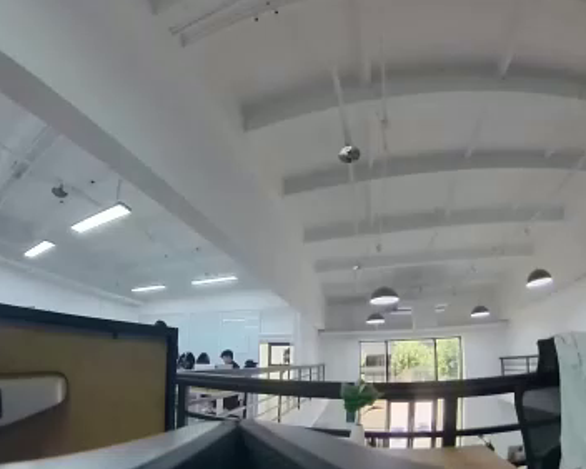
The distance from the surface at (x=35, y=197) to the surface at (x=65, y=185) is 0.77 metres.
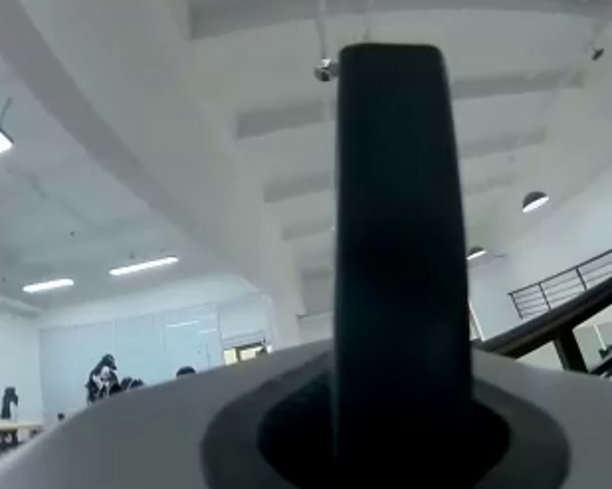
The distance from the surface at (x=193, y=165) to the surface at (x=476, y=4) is 2.84 metres.
